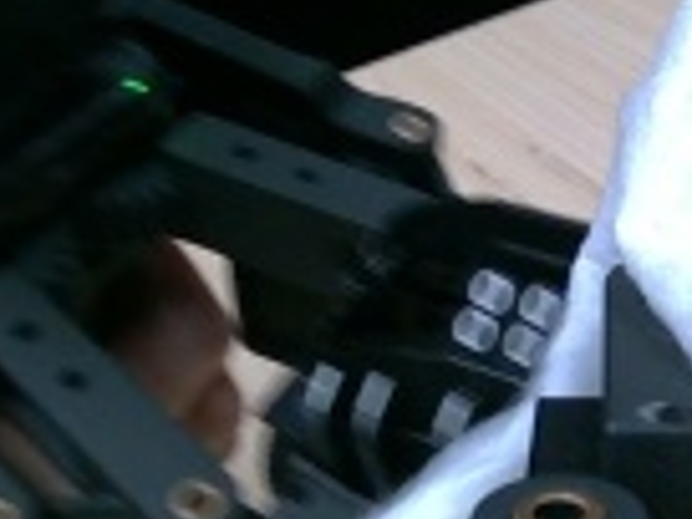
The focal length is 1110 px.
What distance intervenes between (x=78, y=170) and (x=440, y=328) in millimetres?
55

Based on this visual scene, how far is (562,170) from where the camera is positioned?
417mm

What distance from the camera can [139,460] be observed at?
0.14 m

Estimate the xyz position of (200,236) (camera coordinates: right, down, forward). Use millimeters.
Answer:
(-21, -4, 182)

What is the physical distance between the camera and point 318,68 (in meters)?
0.18

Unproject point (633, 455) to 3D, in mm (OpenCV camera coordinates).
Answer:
(19, 13, 72)

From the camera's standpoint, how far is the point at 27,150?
6.53 inches

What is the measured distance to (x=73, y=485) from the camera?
144 mm

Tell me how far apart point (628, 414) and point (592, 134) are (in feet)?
1.22

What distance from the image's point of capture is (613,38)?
1.629 feet

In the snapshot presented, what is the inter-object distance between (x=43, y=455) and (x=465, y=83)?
1.201ft

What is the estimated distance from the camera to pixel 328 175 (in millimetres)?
170

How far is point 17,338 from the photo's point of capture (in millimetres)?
154

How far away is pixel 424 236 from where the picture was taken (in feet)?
0.53

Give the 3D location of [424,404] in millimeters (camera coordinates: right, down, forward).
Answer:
(11, 19, 150)
